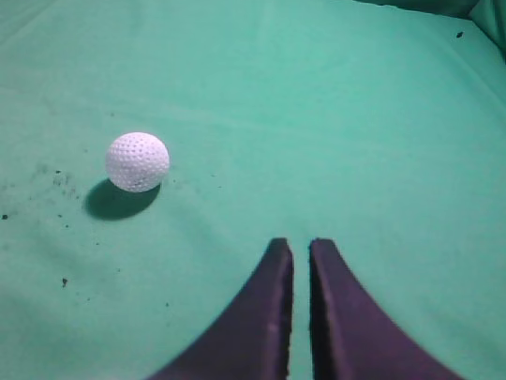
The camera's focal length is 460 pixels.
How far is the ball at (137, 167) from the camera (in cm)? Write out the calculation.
True size ≈ 3.9 cm
Edge pixels: (137, 132), (137, 192)
Size in pixels = 192 - 132 = 60 px
Distance = focal length * true size / size in pixels = 460 * 3.9 / 60 = 29.9 cm
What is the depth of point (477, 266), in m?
0.310
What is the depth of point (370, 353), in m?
0.069
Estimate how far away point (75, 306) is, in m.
0.244
